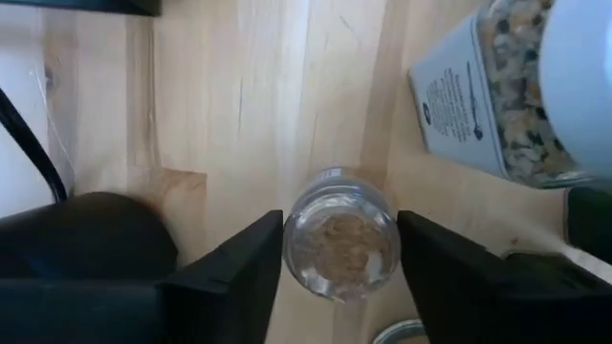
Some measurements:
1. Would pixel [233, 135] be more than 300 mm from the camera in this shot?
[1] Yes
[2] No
2
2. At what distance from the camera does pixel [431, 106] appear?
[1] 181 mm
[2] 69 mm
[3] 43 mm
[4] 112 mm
4
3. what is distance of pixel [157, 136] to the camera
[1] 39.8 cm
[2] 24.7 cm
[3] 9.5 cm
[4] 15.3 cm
4
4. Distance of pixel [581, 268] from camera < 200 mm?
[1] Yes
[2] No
1
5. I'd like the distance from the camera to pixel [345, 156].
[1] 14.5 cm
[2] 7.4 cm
1
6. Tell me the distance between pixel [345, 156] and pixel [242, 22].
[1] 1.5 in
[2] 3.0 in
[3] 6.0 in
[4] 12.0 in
2
